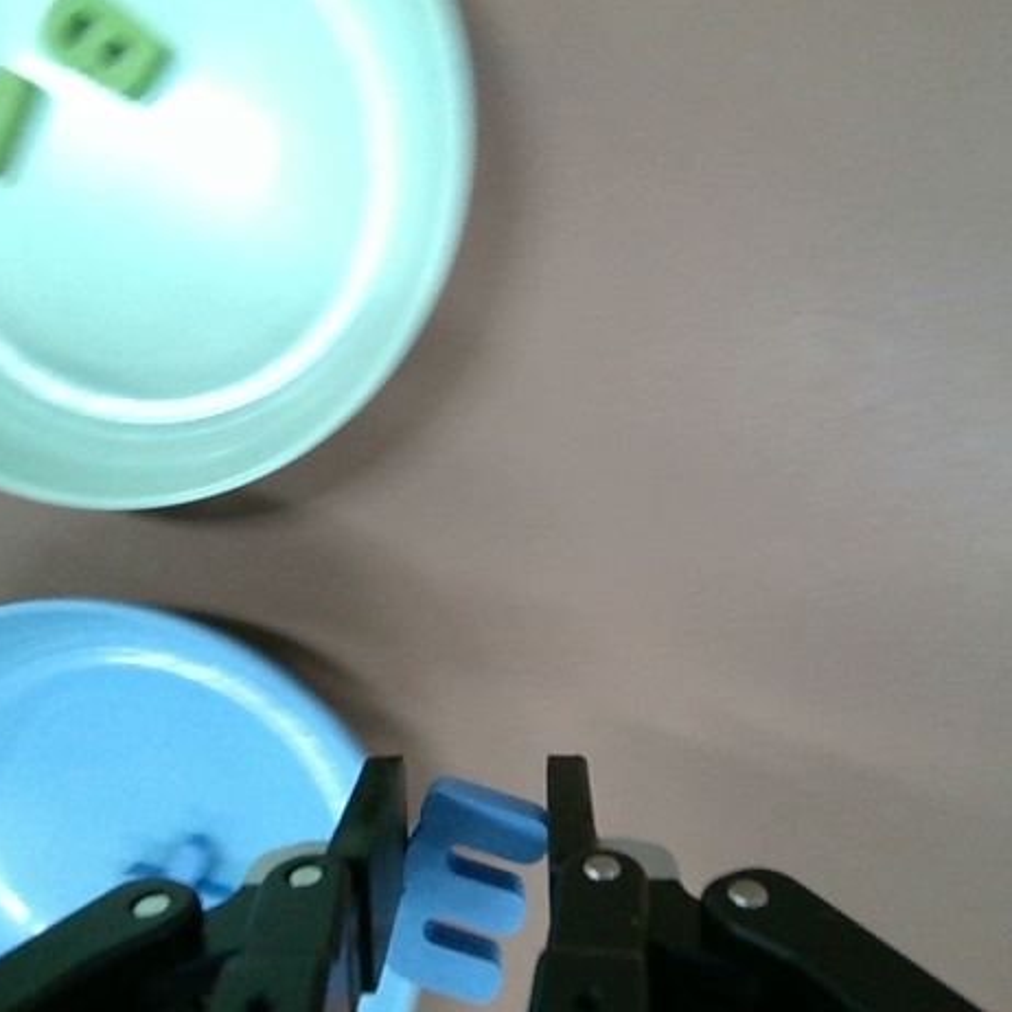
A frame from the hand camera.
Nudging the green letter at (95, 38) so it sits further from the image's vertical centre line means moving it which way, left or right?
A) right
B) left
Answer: B)
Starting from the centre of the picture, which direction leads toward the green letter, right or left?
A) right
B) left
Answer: B)
